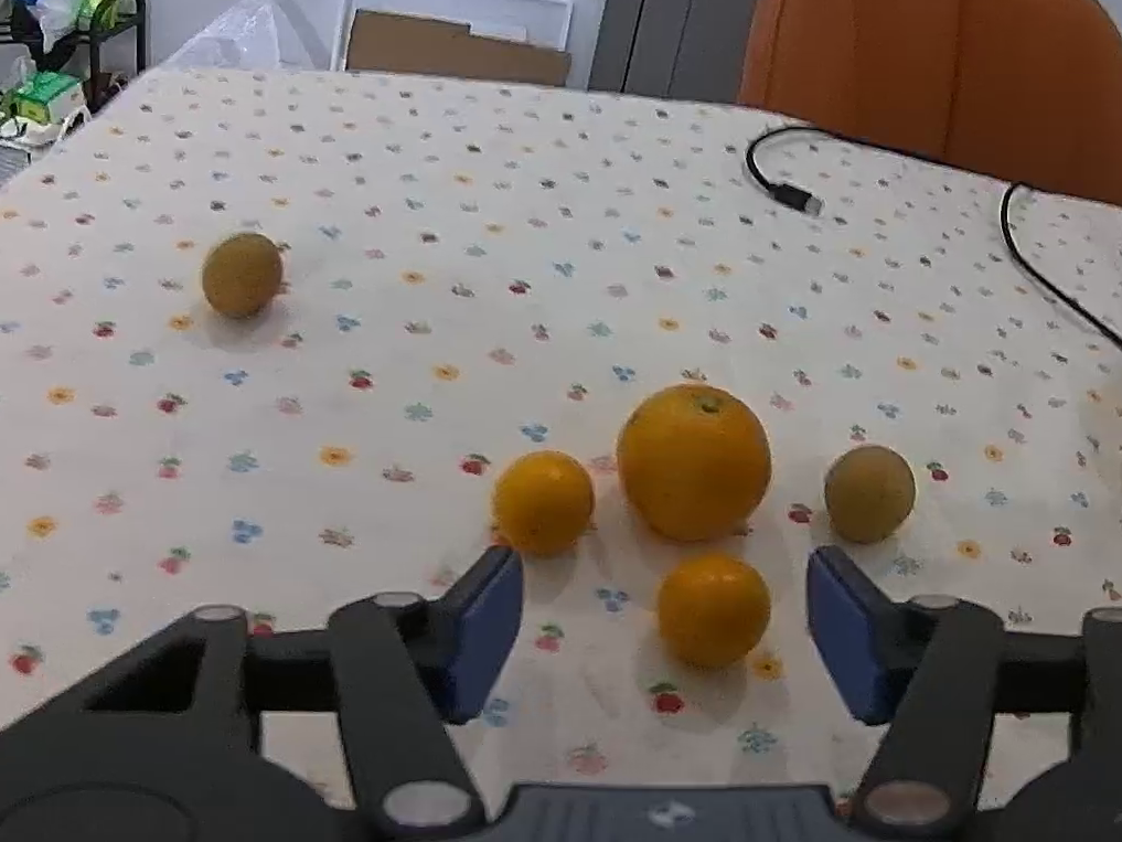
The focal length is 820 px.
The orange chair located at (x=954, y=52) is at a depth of 62.9 centimeters.
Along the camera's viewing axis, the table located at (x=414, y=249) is 28.6 centimeters out.
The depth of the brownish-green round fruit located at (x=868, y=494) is 21.2 centimeters.
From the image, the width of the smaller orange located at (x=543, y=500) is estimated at 2.4 centimeters.
